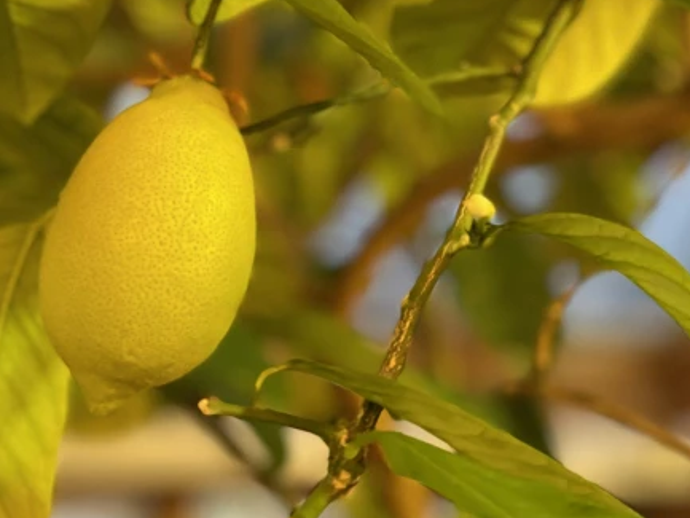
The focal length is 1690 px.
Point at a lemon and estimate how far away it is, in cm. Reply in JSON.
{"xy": [152, 243], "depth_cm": 41.0}
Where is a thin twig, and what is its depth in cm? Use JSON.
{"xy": [432, 276], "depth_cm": 41.2}
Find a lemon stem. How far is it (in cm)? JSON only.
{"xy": [209, 23], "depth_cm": 43.9}
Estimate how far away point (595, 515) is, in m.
0.389
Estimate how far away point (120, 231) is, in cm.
41.2
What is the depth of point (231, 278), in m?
0.417
